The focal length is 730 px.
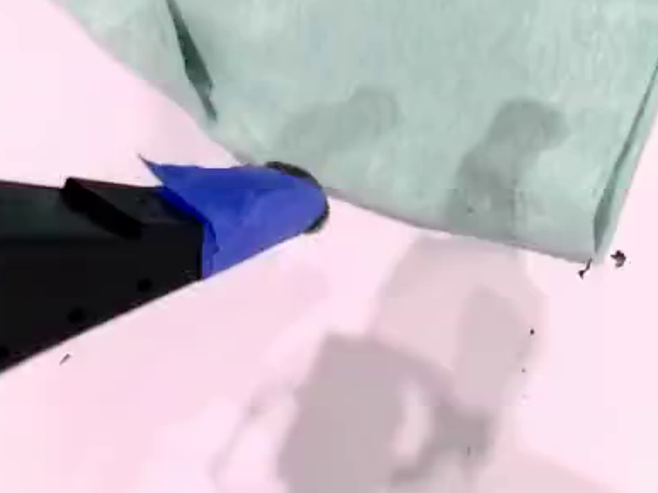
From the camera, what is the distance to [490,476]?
177 mm

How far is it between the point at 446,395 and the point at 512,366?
2.1cm

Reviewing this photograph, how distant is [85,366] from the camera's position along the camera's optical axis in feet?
0.900

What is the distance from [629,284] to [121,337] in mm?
175

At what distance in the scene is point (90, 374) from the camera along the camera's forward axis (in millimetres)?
272

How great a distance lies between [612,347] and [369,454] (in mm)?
75

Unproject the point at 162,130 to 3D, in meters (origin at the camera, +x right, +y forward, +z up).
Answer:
(-0.055, 0.251, 0.043)

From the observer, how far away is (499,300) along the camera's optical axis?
17.5 centimetres

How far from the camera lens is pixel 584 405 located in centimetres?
16.2

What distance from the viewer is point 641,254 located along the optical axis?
0.504 ft

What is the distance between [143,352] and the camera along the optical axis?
0.836 feet

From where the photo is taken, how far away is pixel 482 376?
177 millimetres

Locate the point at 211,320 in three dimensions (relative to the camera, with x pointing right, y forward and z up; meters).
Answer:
(-0.036, 0.235, -0.025)

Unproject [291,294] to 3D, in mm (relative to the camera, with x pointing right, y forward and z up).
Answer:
(-11, 216, -16)

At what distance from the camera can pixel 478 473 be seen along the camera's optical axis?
179 millimetres
